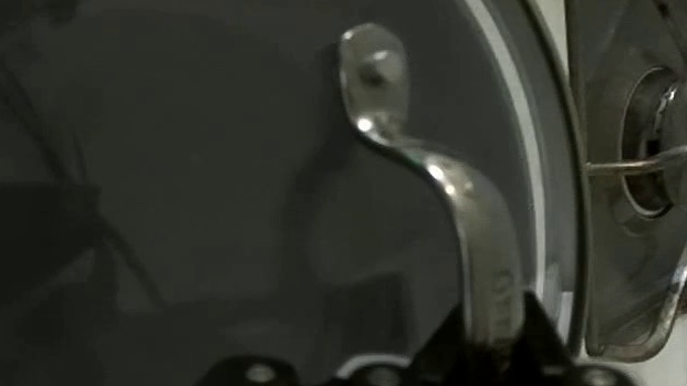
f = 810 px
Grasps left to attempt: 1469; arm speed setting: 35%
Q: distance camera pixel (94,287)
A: 17.6 centimetres
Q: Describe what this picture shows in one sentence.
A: A close-up of a large, round, dark lid with a curved handle, next to part of a stove burner, with a dark gripper at the bottom edge.
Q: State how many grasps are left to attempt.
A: 1469 grasps
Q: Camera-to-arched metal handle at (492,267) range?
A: 14.4 centimetres
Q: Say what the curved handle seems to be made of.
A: It seems to be made of shiny metal.
